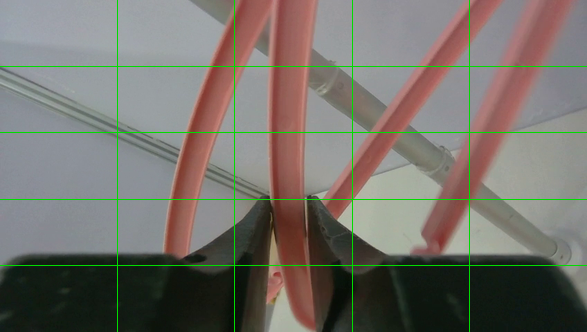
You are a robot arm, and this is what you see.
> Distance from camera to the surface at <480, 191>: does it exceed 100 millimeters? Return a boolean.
true
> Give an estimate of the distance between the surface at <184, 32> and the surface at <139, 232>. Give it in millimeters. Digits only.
501
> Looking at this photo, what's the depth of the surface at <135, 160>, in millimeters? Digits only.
758
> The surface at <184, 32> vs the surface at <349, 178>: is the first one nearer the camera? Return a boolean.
false
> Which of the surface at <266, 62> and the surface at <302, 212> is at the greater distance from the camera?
surface at <266, 62>
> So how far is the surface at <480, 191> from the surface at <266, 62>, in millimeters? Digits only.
348
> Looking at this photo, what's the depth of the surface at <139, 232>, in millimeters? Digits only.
724
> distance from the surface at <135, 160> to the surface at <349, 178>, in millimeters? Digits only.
705
